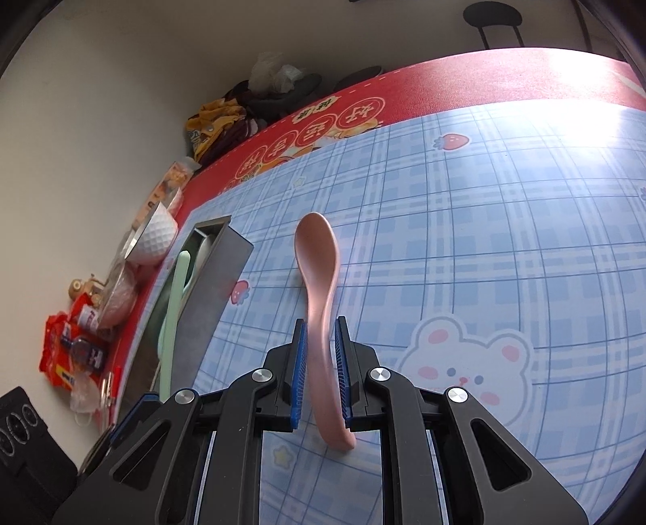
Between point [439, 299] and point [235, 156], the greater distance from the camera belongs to point [235, 156].
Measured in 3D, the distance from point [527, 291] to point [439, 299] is 47 millimeters.
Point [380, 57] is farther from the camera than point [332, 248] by 584 millimeters.
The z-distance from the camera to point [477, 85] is 175 millimeters.
